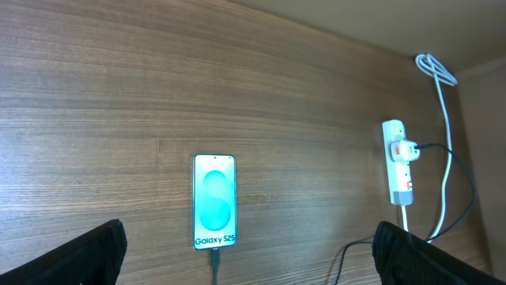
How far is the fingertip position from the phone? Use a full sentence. The separation between the fingertips and the phone measures 0.324 m.
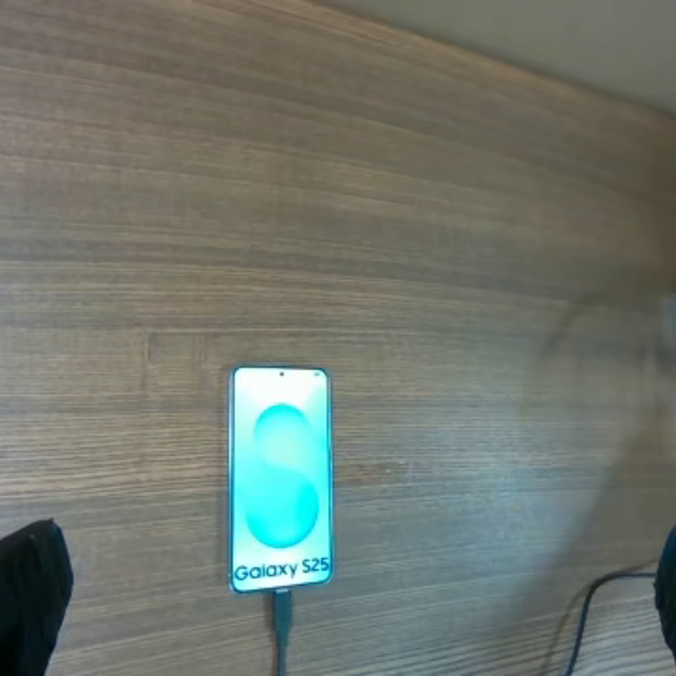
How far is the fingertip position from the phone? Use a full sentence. The separation between the fingertips and the phone measures 0.324 m.
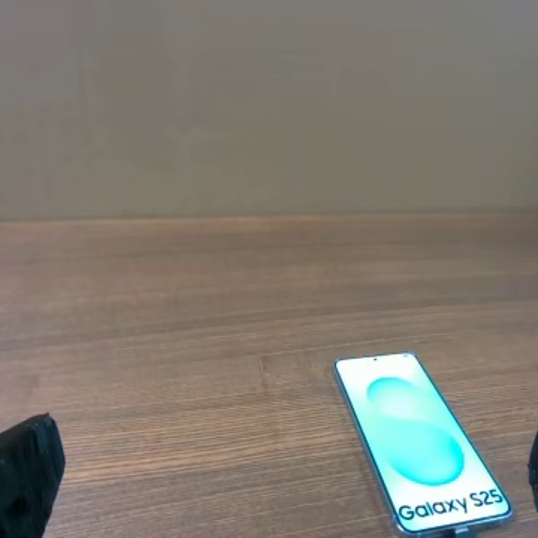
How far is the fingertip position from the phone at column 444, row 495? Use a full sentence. The separation between the fingertips and the phone measures 0.227 m.
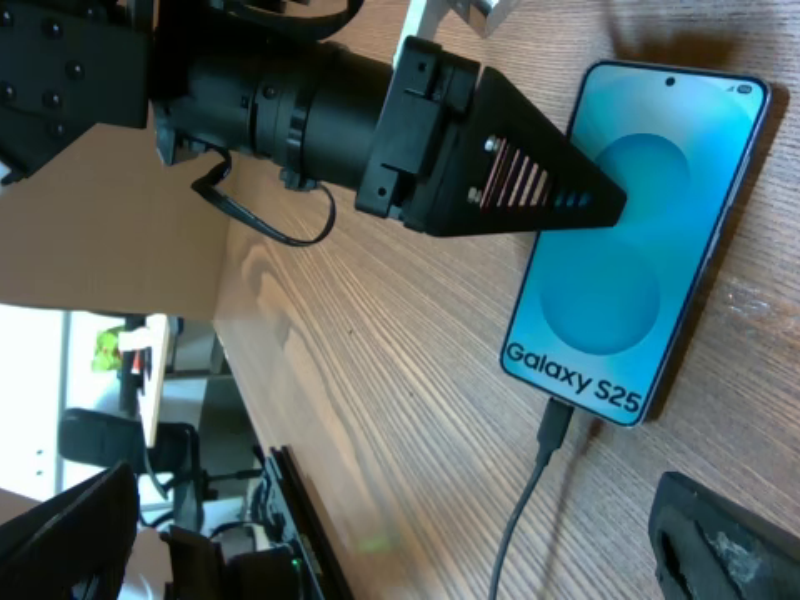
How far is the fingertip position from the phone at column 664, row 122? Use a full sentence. The separation between the fingertips and the phone measures 0.187 m.
